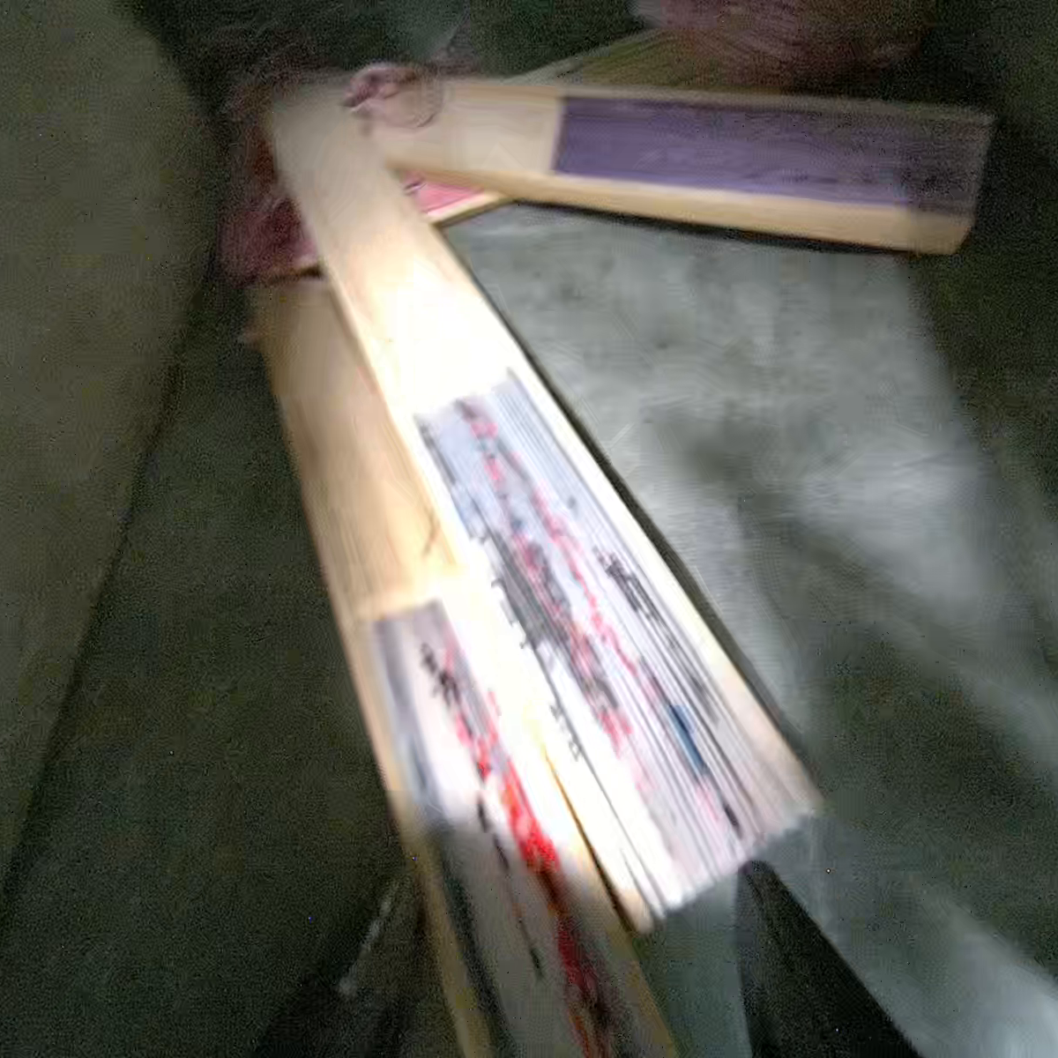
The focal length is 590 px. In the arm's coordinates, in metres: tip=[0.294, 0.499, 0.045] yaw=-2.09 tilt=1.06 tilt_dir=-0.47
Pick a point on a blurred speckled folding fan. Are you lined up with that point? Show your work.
Blurred speckled folding fan: at (495, 824)
Where the gripper would land if lowered vertically: (563, 883)
Gap right in the image ≈ -0.011 m
Gap up in the image ≈ 0.007 m
Image right, in the arm's axes = (cos(yaw), sin(yaw)) = (cos(-2.09), sin(-2.09)) = (-0.496, -0.868)
Image up, in the arm's axes = (-sin(yaw), cos(yaw)) = (0.868, -0.496)
Move = gap right · image right + gap up · image up = -0.011 · (-0.496, -0.868) + 0.007 · (0.868, -0.496) = (0.012, 0.006) m
Goal = tip + move = (0.294, 0.499) + (0.012, 0.006) = (0.306, 0.505) m
Length of the move = √(0.012² + 0.006²) = 0.013 m
Lined up (within 0.02 m)? 0.013 < 0.02, so yes
